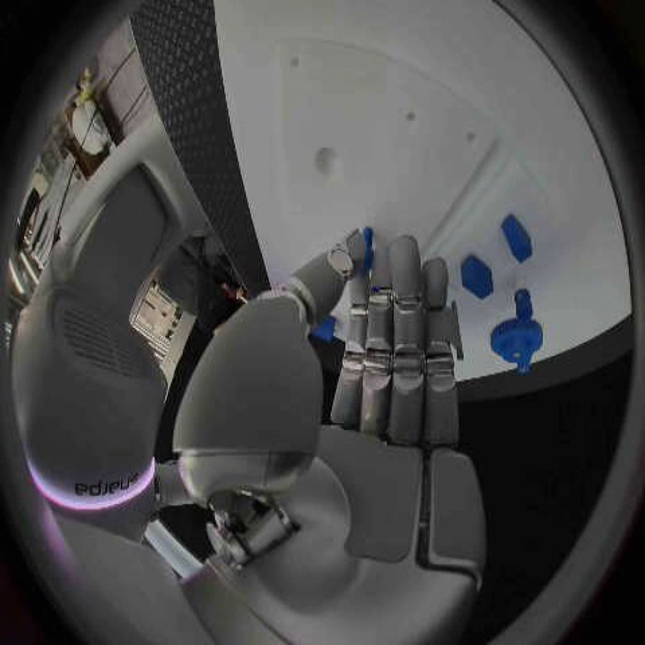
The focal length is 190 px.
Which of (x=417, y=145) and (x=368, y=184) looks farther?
(x=368, y=184)

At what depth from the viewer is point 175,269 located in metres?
0.934

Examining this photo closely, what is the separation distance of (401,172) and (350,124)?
3.5 centimetres

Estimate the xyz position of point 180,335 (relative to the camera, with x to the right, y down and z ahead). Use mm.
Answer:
(-1259, 88, 1306)

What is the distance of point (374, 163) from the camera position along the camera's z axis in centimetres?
8.6

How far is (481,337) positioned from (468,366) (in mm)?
86

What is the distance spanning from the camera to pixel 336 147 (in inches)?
3.39

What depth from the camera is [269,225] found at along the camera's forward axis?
0.167 metres

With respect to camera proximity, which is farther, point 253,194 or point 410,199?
point 253,194

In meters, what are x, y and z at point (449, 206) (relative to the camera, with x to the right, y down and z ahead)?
(0.075, -0.055, 0.083)

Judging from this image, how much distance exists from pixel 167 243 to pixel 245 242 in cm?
19.5

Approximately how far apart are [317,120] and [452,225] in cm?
9.7

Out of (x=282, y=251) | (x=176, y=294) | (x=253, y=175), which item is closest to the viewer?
(x=253, y=175)

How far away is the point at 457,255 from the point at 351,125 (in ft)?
0.319

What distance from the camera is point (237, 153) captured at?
109 mm

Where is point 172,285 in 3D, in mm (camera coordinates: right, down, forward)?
(-1014, -201, 960)

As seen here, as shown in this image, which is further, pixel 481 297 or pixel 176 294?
pixel 176 294

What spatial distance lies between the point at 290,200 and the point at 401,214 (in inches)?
3.36

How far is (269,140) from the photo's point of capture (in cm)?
9.4

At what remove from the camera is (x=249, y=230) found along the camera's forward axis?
0.651ft

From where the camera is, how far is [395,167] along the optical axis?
0.082 meters

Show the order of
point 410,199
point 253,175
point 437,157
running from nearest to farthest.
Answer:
point 437,157 < point 410,199 < point 253,175

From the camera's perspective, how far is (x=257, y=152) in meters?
0.104
